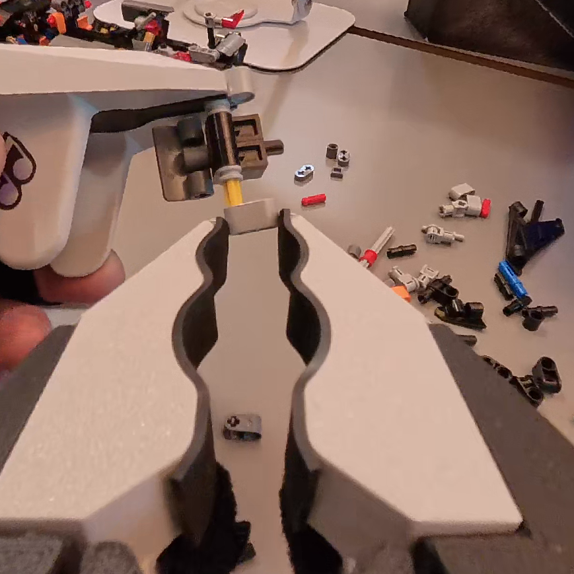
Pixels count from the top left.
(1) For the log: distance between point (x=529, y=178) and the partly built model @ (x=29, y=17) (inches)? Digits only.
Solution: 15
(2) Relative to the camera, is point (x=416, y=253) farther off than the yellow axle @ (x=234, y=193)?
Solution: Yes.
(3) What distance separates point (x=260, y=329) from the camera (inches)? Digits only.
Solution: 10
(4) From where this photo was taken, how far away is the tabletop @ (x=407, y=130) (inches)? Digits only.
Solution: 16
